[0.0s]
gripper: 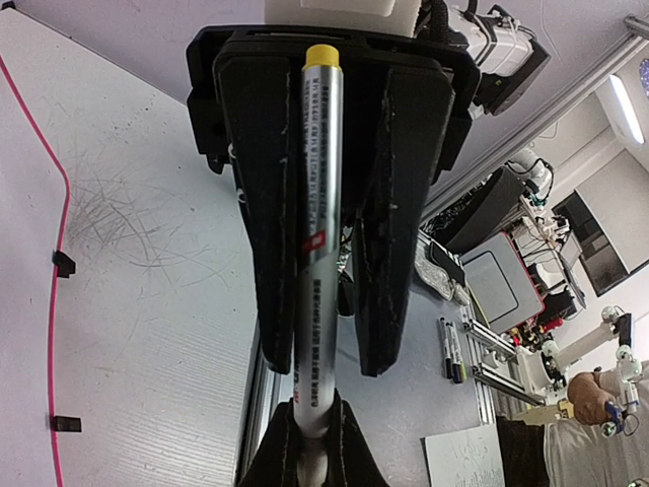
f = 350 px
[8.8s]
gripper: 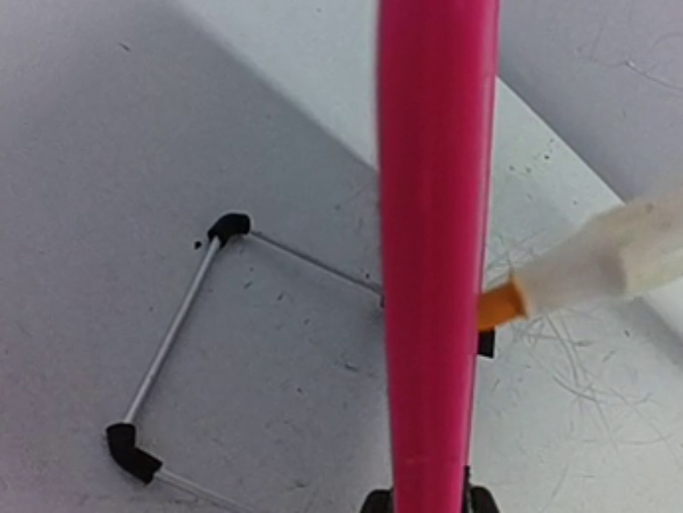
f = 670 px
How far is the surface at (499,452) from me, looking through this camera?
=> 36.3 centimeters
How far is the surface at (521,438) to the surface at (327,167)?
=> 21.2 centimeters
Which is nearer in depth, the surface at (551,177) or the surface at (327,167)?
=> The surface at (327,167)
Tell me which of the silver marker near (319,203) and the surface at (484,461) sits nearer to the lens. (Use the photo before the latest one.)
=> The silver marker near (319,203)
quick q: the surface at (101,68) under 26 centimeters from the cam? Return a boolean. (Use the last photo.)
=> False
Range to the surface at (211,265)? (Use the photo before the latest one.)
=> 43.7 centimeters
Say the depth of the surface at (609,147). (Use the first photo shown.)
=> 373.5 centimeters
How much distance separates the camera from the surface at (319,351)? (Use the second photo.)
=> 34.1 centimeters
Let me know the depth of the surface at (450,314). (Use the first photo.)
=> 75.7 centimeters
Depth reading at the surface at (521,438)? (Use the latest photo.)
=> 37.8 centimeters
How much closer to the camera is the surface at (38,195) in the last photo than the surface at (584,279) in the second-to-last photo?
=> 382.0 centimeters
